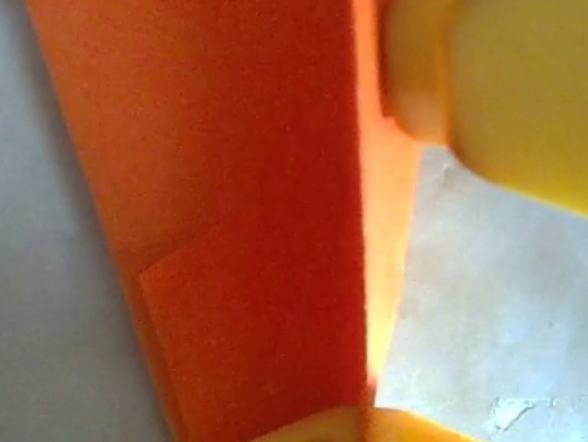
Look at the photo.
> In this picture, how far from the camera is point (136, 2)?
The z-distance from the camera to point (136, 2) is 75 mm.
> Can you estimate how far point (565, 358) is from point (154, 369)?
Taking depth into account, point (154, 369) and point (565, 358) are 88 mm apart.
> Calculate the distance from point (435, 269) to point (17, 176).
The actual distance between point (435, 269) and point (17, 176) is close to 64 mm.
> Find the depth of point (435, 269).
The camera is separated from point (435, 269) by 111 mm.
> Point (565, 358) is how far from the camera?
From where the picture was taken, point (565, 358) is about 137 mm away.
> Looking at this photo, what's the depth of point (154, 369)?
The camera sees point (154, 369) at a depth of 82 mm.
